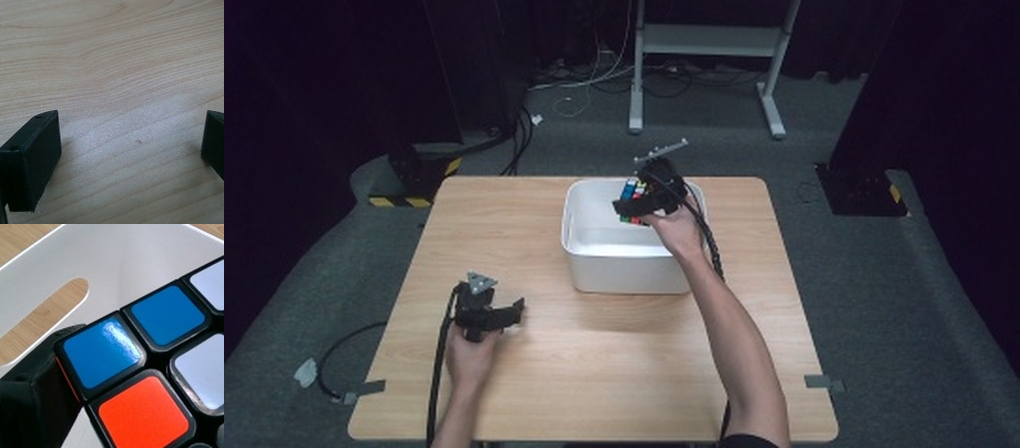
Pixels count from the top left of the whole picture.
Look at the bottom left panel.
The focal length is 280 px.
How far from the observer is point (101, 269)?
21.5cm

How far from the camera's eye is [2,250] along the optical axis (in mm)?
417

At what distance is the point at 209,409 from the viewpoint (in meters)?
0.06

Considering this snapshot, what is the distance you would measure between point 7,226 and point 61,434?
1.403 feet

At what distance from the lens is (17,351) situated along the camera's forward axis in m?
0.33

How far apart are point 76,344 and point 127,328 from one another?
14 millimetres

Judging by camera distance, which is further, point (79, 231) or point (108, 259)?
point (108, 259)

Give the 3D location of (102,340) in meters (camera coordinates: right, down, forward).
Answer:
(-0.002, 0.001, 0.078)

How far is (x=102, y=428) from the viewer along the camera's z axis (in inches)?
2.61

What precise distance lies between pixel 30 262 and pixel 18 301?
0.03 metres

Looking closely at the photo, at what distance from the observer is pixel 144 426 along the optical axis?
0.210ft

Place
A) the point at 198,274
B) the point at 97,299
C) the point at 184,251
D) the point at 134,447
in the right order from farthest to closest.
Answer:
1. the point at 97,299
2. the point at 184,251
3. the point at 198,274
4. the point at 134,447

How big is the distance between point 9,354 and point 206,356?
0.29m

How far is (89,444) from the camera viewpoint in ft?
0.85

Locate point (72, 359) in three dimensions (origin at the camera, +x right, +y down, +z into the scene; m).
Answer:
(-0.010, 0.006, 0.077)

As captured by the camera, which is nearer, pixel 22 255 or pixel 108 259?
pixel 22 255

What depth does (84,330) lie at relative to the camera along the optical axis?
81 mm
